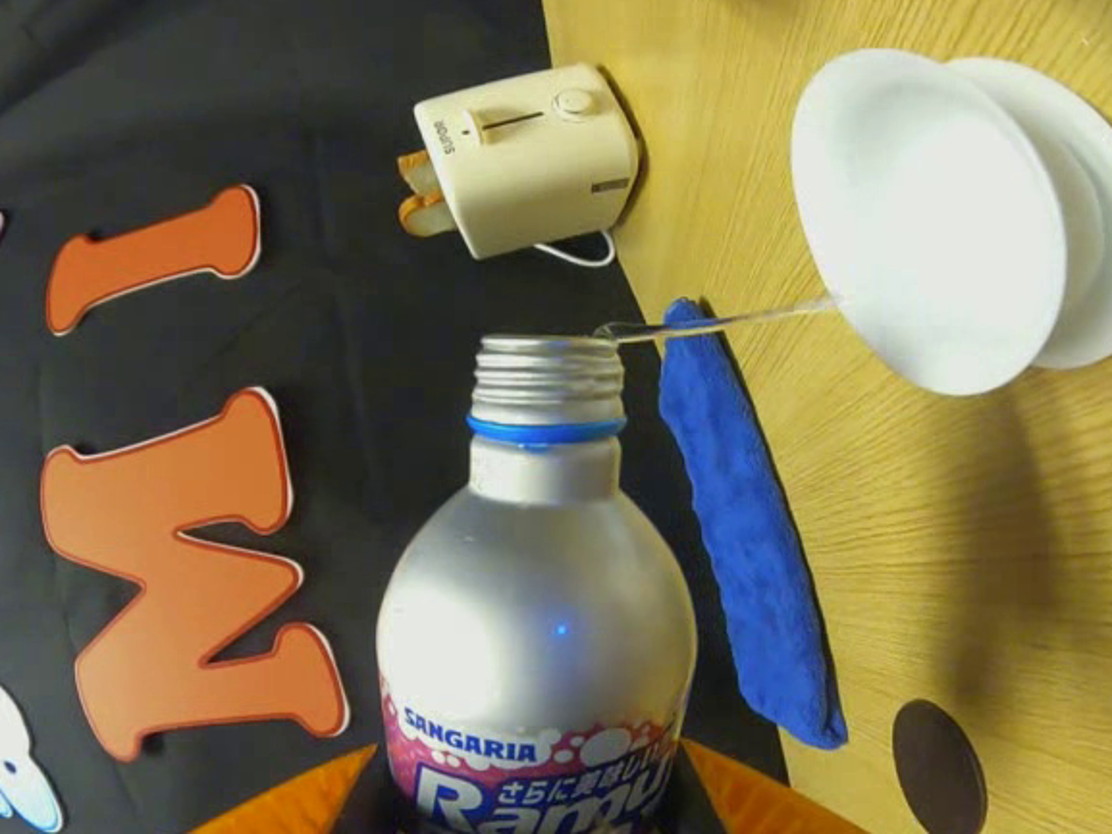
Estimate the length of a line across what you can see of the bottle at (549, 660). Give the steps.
Physical span ~ 5.6 cm
Edge pixels: (378, 660), (692, 660)
Span in pixels = 692 - 378 = 314 px
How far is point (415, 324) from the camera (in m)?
0.59
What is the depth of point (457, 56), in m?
0.49
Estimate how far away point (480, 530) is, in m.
0.10
